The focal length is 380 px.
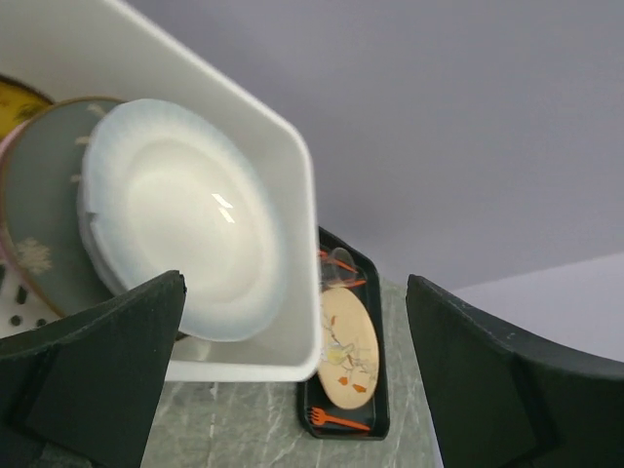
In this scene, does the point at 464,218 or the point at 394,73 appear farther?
the point at 464,218

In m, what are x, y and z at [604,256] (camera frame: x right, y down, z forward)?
(0.618, 0.043, 0.792)

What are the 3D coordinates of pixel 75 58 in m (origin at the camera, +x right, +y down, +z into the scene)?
(-0.204, -0.155, 0.327)

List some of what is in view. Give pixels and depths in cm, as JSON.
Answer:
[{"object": "grey-green plate", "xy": [44, 224], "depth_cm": 25.9}]

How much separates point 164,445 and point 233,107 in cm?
35.4

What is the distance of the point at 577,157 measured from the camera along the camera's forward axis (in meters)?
0.53

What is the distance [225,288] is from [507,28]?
1.203 feet

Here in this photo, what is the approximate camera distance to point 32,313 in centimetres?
31.3

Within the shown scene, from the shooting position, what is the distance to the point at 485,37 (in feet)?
1.23

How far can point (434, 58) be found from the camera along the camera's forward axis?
15.64 inches

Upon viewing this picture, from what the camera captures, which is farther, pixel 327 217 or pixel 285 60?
pixel 327 217

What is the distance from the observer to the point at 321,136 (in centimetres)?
50.6

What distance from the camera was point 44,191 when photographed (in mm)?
265

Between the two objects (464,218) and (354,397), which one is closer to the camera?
(354,397)

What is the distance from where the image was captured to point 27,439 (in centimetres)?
7.0

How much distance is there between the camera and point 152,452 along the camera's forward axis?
37.5 centimetres

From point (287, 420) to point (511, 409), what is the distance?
0.51m

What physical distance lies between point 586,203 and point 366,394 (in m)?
0.49
